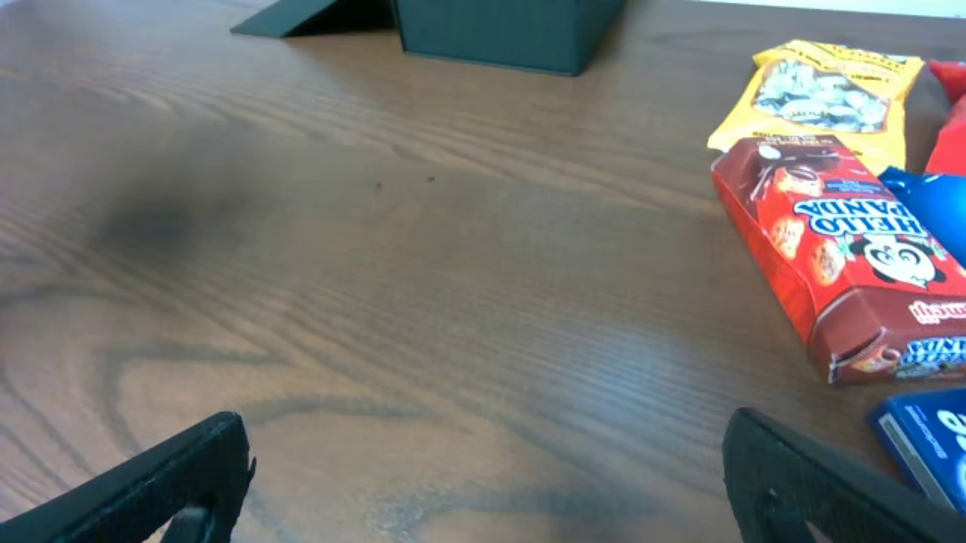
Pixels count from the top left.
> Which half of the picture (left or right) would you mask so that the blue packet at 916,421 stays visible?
Left
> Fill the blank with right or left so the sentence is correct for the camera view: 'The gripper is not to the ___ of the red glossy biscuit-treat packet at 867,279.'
Right
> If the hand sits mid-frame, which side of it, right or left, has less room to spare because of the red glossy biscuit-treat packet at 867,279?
Right
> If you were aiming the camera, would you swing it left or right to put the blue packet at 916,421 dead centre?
Right
